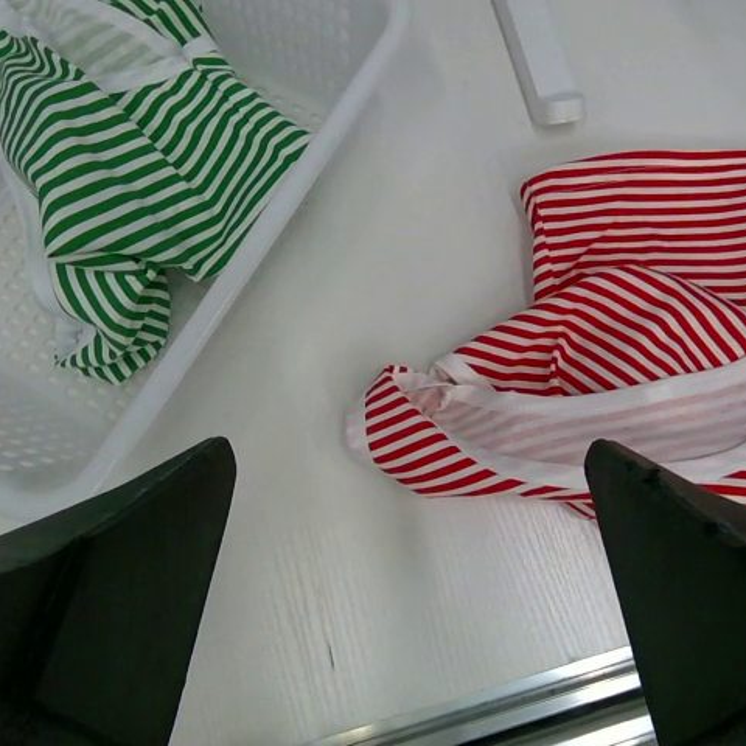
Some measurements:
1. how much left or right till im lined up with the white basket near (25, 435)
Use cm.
Left: 21.9 cm
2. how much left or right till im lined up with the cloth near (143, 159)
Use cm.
Left: 14.9 cm
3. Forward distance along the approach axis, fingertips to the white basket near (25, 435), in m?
0.107 m
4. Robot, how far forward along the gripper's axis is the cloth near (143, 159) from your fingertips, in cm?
21.4 cm
